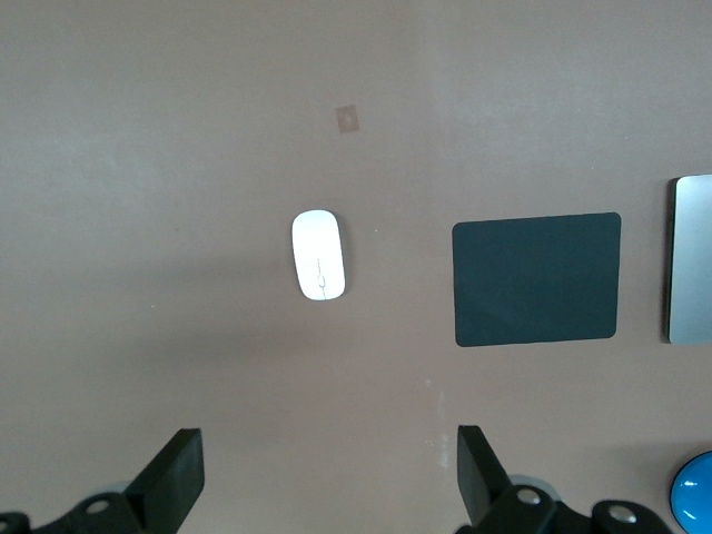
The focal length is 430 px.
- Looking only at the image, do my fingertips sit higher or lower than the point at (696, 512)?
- higher
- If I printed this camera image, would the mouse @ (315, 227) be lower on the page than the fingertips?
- no
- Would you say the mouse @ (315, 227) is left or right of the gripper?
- left
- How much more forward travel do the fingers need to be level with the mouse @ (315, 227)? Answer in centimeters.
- ~37.2 centimeters
